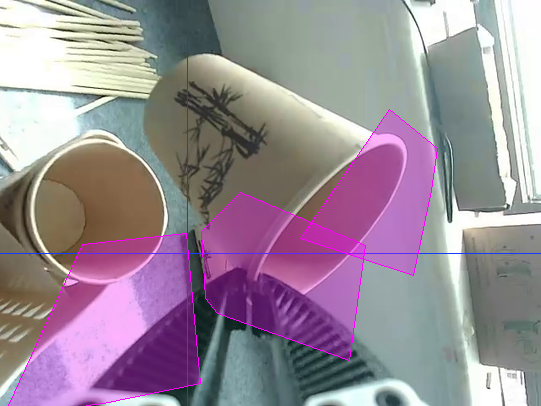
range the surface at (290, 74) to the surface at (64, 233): 335 millimetres
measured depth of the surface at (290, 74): 508 millimetres
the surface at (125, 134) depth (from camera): 409 millimetres
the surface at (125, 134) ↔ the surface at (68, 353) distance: 220 millimetres
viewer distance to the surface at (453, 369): 492 millimetres
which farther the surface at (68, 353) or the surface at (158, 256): the surface at (158, 256)
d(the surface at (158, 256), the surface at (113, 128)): 146 millimetres
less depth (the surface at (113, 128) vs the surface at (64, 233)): the surface at (64, 233)
